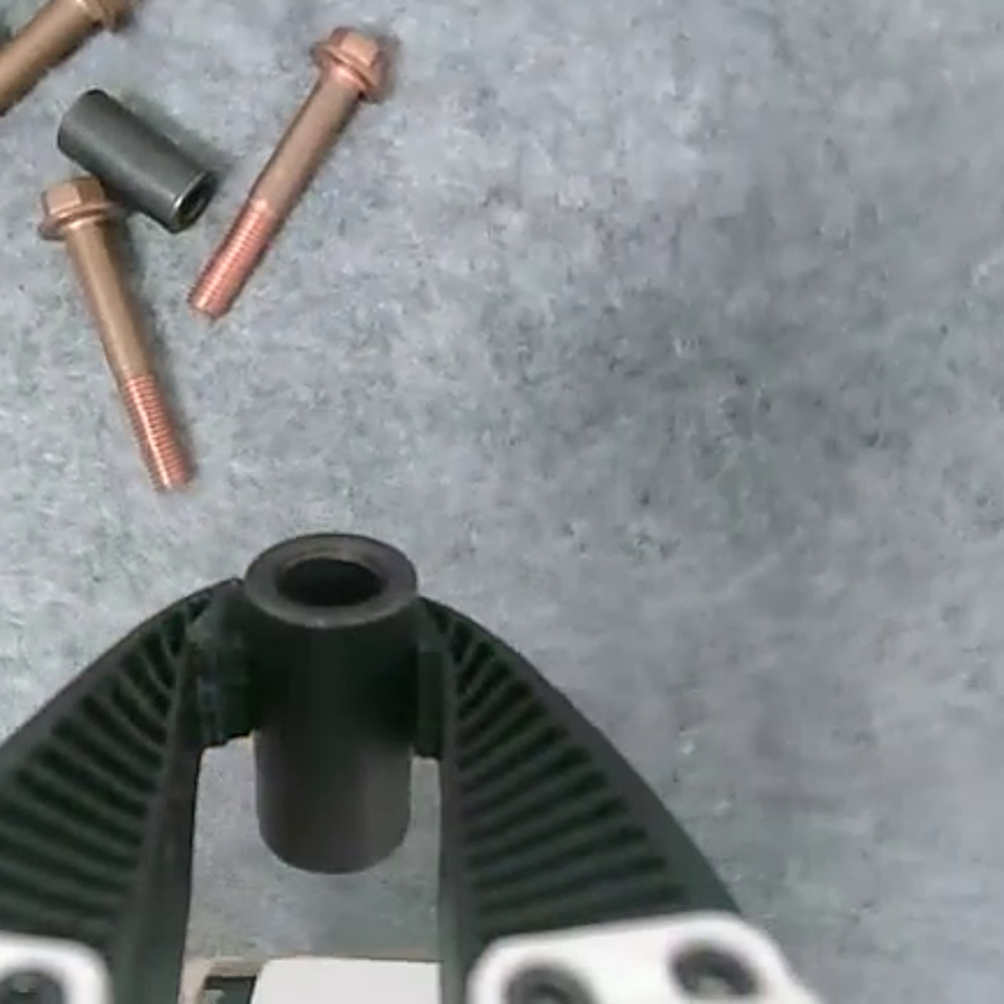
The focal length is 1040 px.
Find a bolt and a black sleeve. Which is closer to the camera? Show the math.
Bolt: at (290, 170), depth: about 24.9 cm
Black sleeve: at (329, 704), depth: about 11.6 cm
Compare the depths: 11.6 < 24.9
Closer to the camera: black sleeve
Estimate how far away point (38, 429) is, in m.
0.254
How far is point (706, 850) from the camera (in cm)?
25.0
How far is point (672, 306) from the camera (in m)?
0.258
